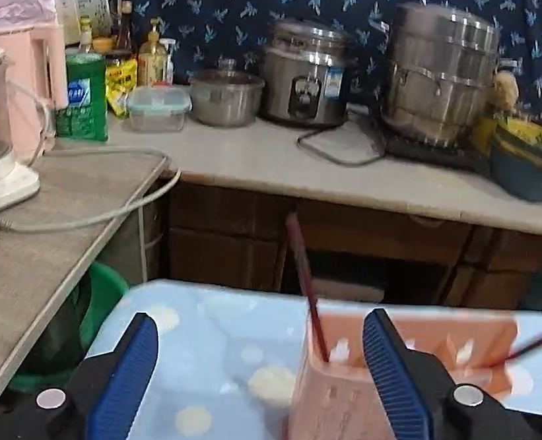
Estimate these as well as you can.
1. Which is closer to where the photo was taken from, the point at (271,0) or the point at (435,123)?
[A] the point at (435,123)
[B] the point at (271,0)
A
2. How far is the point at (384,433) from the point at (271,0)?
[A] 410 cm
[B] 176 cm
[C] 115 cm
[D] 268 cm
C
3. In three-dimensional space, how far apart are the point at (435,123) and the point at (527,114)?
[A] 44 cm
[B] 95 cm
A
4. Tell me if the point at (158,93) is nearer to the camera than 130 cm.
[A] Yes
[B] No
A
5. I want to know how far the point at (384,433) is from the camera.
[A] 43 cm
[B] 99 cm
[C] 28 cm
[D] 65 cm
C
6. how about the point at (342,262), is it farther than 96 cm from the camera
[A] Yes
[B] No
A
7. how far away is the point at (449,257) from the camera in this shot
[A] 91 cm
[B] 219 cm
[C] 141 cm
A
